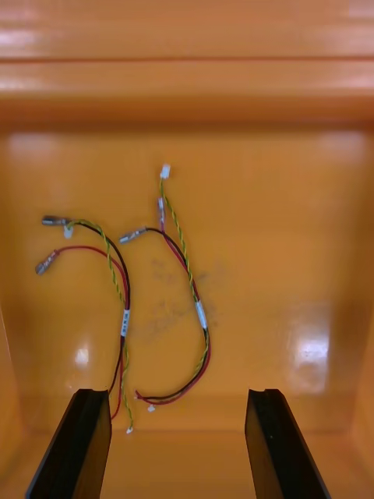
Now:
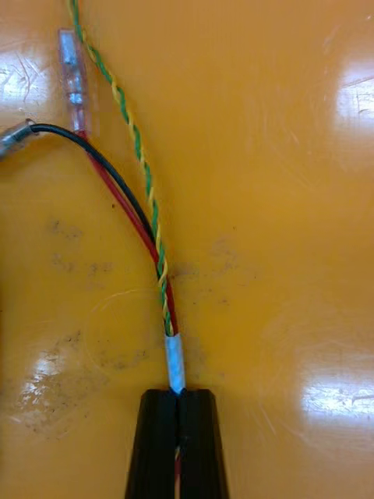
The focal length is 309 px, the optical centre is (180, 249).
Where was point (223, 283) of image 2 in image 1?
[219, 279]
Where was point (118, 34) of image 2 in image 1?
[176, 197]
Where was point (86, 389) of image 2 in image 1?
[167, 324]
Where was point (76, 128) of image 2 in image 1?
[162, 229]
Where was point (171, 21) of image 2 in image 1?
[194, 191]
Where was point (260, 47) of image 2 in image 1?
[226, 198]
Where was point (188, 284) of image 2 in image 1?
[205, 281]
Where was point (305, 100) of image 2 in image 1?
[244, 213]
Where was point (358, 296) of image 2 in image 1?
[272, 280]
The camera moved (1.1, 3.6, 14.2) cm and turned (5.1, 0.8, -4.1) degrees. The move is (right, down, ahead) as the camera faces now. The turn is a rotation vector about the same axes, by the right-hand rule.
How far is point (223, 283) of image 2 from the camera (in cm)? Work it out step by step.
In image 1: (219, 279)
Lens distortion: small
With the camera's turn undone = (219, 279) rotated by (-5.1, -0.8, 4.1) degrees = (212, 310)
Parallax in y = 310 − 283 = 27 px
Pixels from centre = 310 − 249 = 61 px
Depth = (focal length × move down − pixels from centre × move ahead) ÷ parallax = (309 × 3.6 − 61 × 14.2) ÷ 27 = (1112.4 − 866.2) ÷ 27 = 246.2 ÷ 27 = 9.1 cm
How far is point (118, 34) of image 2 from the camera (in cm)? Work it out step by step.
In image 1: (176, 197)
Lens distortion: small
With the camera's turn undone = (176, 197) rotated by (-5.1, -0.8, 4.1) degrees = (174, 225)
Parallax in y = 225 − 34 = 191 px
Pixels from centre = 225 − 249 = -24 px
Depth = (focal length × move down − pixels from centre × move ahead) ÷ parallax = (309 × 3.6 − (-24) × 14.2) ÷ 191 = (1112.4 − (-340.8)) ÷ 191 = 1453.2 ÷ 191 = 7.6 cm
